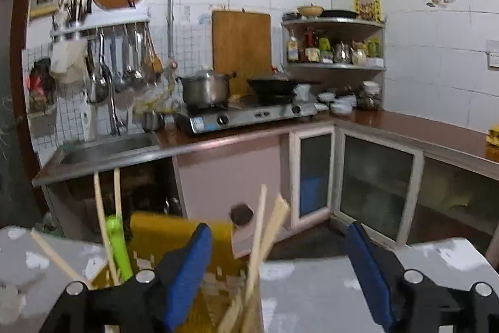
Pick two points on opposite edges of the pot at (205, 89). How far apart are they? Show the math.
Actual span ≈ 17.2 cm
Edges: (205, 70), (213, 105)
Span in pixels = √((213 − 205)² + (105 − 70)²) = 36 px
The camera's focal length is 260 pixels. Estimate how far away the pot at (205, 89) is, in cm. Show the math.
Depth = focal length × actual span ÷ span in pixels = 260 × 17.2 ÷ 36 = 124.2 cm
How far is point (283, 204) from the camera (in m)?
0.20
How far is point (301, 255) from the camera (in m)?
1.43
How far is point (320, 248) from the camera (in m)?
1.48
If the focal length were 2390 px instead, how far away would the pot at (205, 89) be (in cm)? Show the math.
Depth = focal length × actual span ÷ span in pixels = 2390 × 17.2 ÷ 36 = 1141.9 cm
